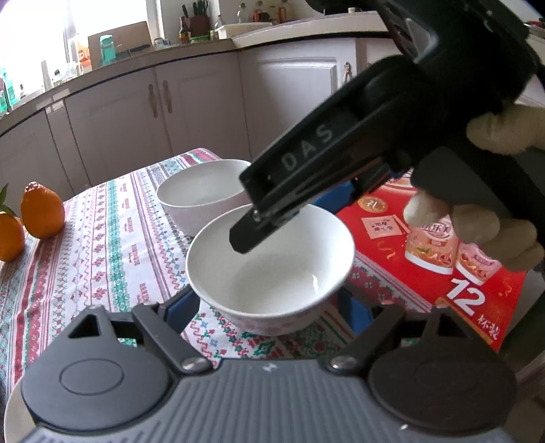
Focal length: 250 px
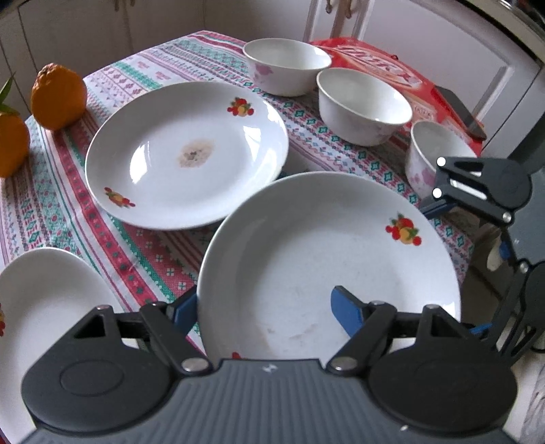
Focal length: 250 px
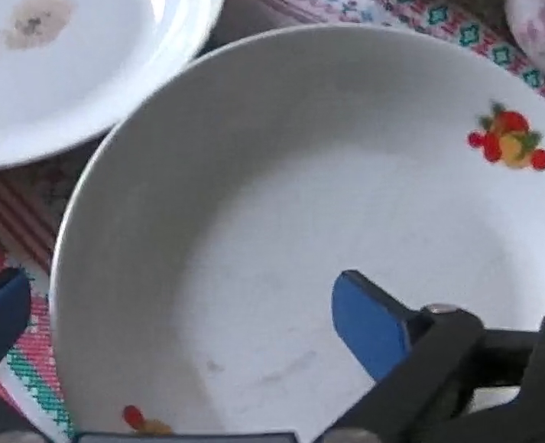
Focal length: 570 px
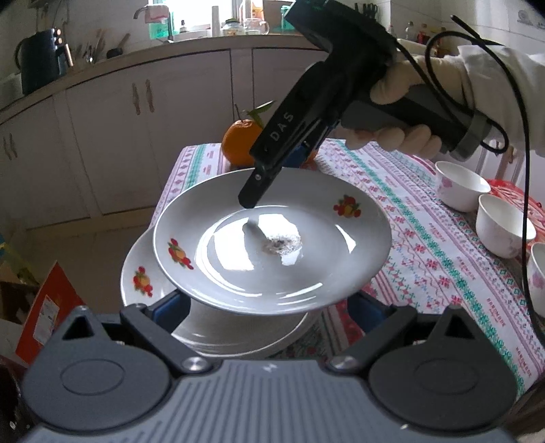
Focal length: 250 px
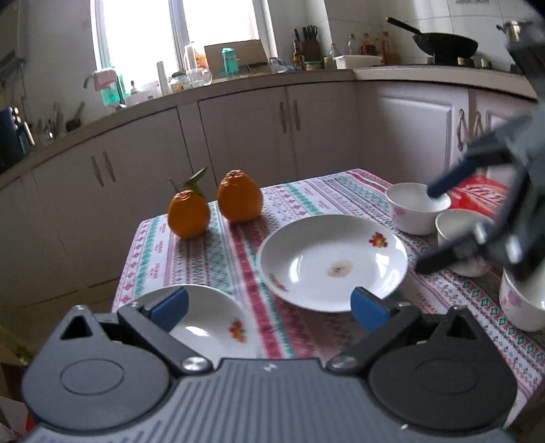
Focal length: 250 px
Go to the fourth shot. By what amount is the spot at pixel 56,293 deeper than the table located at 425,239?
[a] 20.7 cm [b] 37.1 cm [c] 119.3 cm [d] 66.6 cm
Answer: a
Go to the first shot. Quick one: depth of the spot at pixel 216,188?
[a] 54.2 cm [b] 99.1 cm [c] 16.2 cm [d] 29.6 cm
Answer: d
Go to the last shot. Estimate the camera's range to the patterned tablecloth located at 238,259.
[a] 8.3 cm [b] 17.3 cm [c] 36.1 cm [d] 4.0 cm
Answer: c
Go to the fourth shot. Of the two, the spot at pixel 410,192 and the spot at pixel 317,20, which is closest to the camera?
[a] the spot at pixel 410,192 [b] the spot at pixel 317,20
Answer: b
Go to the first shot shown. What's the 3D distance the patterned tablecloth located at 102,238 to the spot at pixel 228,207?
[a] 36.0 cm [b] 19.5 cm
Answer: b
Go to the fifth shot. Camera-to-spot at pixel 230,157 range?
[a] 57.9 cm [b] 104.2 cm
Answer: b
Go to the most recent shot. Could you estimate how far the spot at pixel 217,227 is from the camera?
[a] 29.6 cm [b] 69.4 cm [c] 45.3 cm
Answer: c
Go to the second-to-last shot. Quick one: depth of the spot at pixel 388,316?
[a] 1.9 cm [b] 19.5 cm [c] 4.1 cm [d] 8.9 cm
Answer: d
